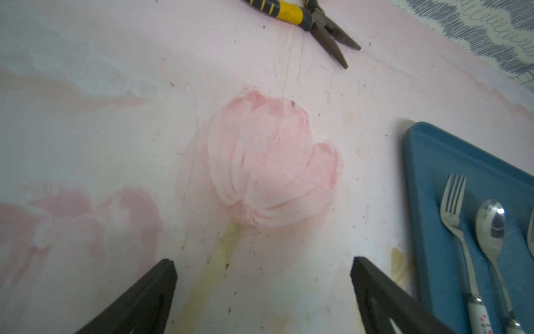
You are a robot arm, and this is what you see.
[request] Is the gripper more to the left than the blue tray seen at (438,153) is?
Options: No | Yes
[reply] Yes
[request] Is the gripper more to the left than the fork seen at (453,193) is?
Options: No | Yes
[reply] Yes
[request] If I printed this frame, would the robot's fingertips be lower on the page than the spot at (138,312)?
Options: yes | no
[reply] no
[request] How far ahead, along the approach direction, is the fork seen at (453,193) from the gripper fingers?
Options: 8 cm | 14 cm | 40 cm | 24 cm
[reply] 8 cm
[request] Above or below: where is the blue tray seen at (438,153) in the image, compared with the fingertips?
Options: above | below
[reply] above
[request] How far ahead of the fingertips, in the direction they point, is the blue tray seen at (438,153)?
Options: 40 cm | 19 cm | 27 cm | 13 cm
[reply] 13 cm
